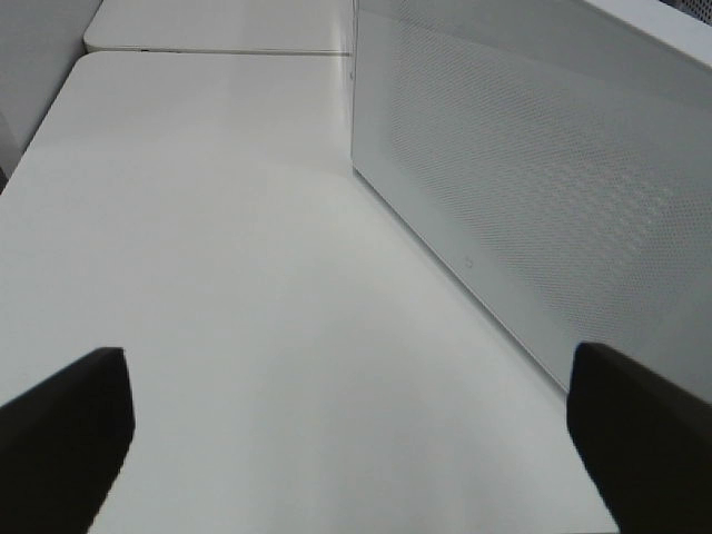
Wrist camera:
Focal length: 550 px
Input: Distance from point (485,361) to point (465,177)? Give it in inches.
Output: 5.3
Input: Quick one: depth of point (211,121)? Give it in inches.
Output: 23.2
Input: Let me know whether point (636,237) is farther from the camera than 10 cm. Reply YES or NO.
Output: YES.
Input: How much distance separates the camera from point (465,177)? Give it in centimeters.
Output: 38.9
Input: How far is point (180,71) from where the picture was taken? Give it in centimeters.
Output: 65.1
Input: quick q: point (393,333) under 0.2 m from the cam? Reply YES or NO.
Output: NO.
